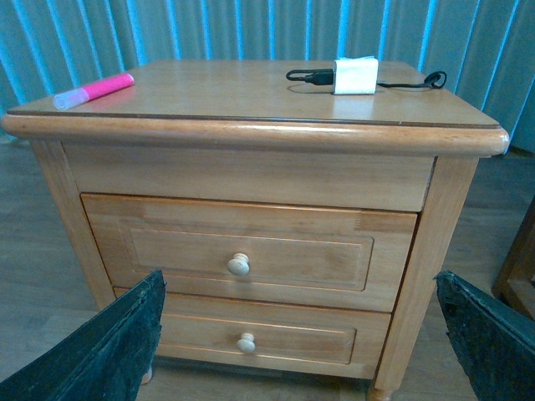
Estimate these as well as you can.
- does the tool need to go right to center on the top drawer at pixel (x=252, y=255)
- Nope
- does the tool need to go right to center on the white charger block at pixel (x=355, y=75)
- Yep
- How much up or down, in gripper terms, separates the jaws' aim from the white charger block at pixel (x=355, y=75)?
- The white charger block at pixel (x=355, y=75) is 0.8 cm up.
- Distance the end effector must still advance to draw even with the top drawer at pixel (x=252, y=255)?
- About 23.3 cm along the axis.
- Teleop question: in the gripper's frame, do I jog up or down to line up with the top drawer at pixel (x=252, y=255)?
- For pointing at the top drawer at pixel (x=252, y=255), the required vertical shift in the gripper's frame is down.
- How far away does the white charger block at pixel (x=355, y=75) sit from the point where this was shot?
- I'd estimate 37.5 cm.
